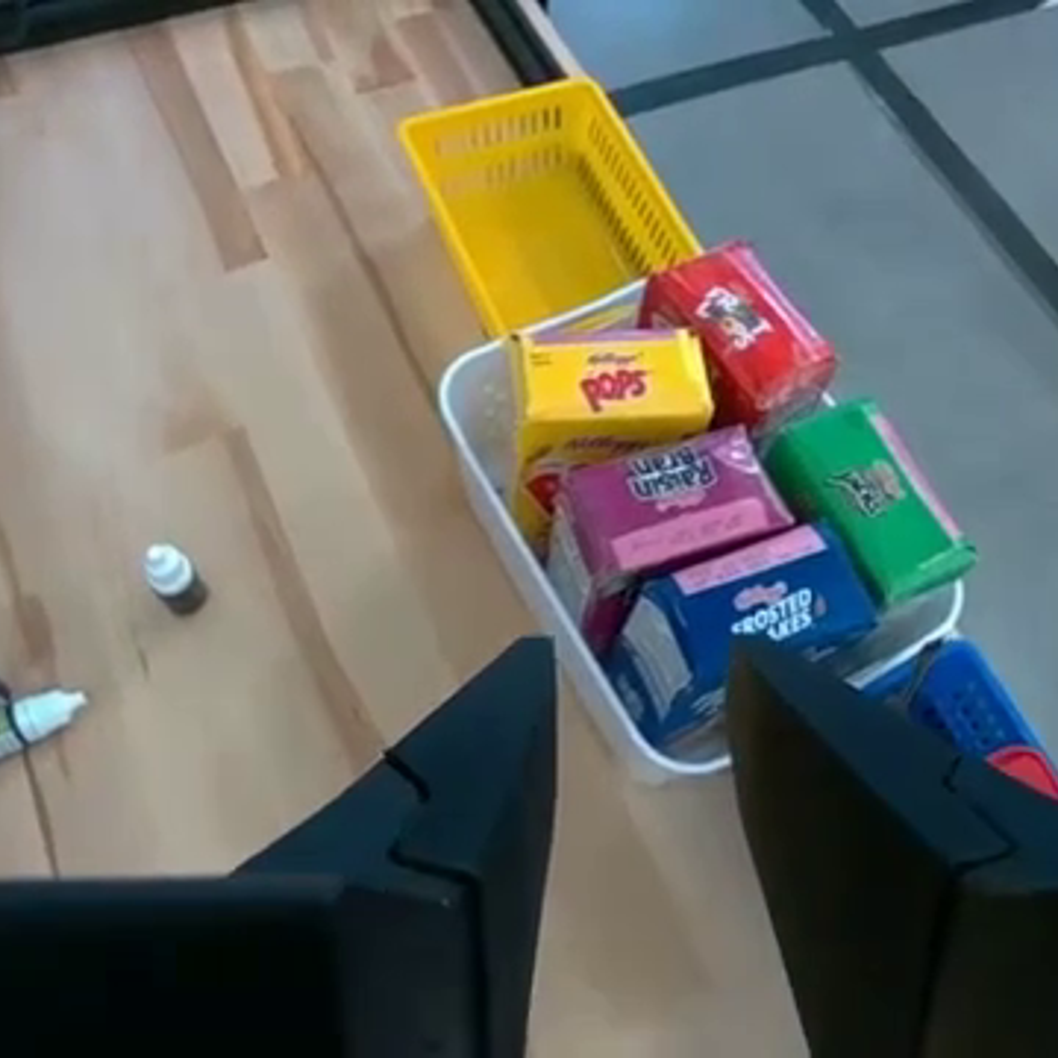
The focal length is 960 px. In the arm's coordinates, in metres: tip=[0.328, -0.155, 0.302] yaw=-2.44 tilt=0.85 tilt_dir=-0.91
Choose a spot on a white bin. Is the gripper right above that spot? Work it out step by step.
White bin: at (474, 386)
Where the gripper would land: (561, 930)
Offset right in the picture ≈ -0.041 m
Offset up in the picture ≈ 0.205 m
Picture right, in the arm's axes = (cos(yaw), sin(yaw)) = (cos(-2.44), sin(-2.44)) = (-0.764, -0.645)
Picture up, in the arm's axes = (-sin(yaw), cos(yaw)) = (0.645, -0.764)
Move = offset right * picture right + offset up * picture up = -0.041 * (-0.764, -0.645) + 0.205 * (0.645, -0.764) = (0.164, -0.130) m
New position = tip + move = (0.328, -0.155) + (0.164, -0.130) = (0.492, -0.285) m
Distance to move = sqrt(0.164^2 + (-0.130)^2) = 0.209 m
Lined up (within 0.02 m)? 0.209 >= 0.02, so no
